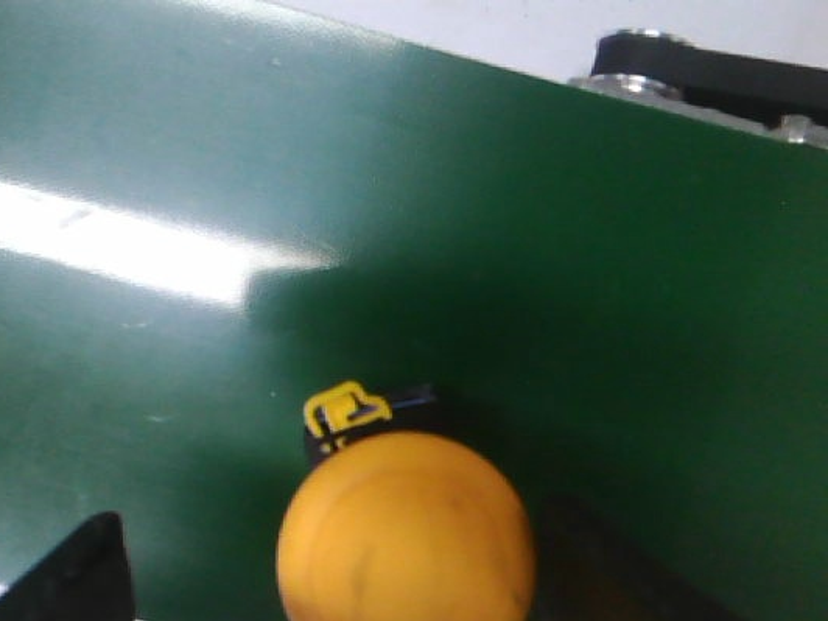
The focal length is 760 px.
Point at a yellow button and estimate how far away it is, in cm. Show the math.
Position in the image: (408, 545)
Edges: (277, 562), (534, 562)
Apparent size = 534 − 277 = 257 px
Real size ≈ 3.8 cm
Distance = focal length × real size ÷ apparent size = 760 × 3.8 ÷ 257 = 11.2 cm
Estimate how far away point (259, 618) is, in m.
0.187
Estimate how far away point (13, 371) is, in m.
0.183
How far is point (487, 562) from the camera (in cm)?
10.8
